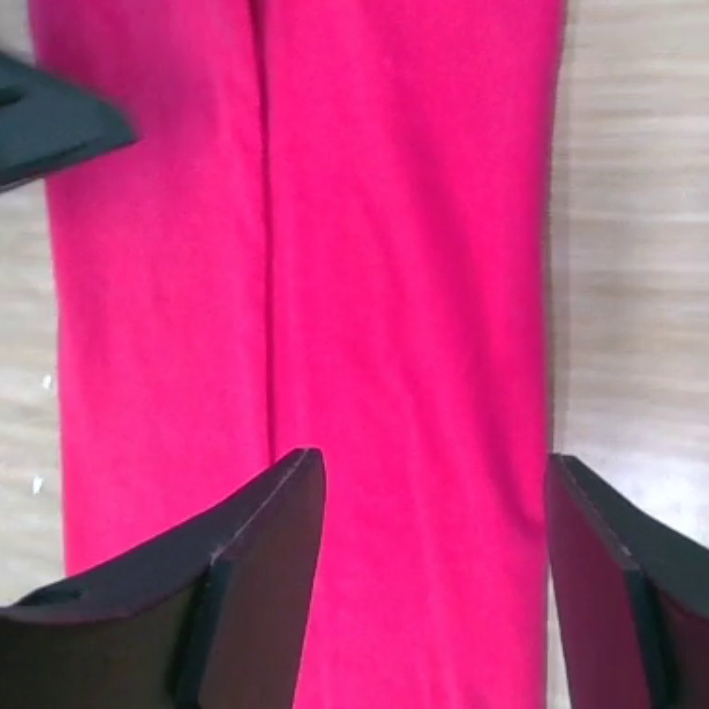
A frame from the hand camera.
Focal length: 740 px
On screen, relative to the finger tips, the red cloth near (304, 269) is higher.
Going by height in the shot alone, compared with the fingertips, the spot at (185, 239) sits higher.
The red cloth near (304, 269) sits 14.9 cm from the gripper's fingertips.
